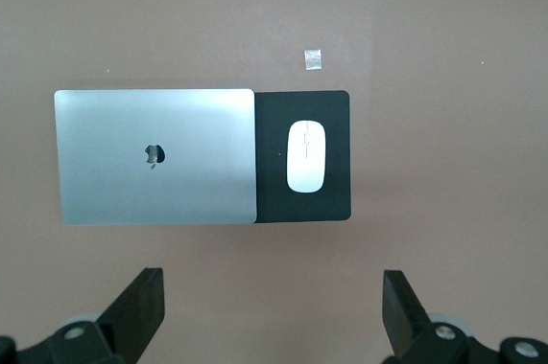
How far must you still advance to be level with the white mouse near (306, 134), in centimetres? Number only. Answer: 42.0
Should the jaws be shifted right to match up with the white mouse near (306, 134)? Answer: Yes
